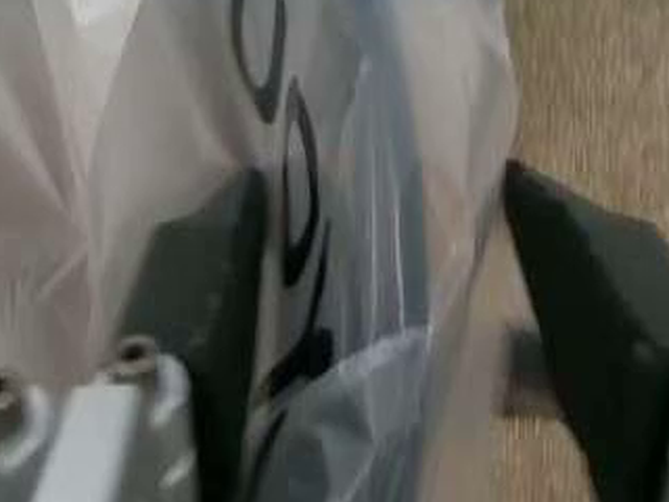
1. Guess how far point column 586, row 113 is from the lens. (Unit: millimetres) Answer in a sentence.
It's 365 mm away.
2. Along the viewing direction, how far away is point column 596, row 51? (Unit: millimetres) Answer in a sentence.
It's about 372 mm away.
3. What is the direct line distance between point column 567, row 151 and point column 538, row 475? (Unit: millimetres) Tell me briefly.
Close to 127 mm.
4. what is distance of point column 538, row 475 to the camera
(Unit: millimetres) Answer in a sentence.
Point column 538, row 475 sits about 327 mm away.
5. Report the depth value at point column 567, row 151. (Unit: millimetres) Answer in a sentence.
Point column 567, row 151 sits about 362 mm away.
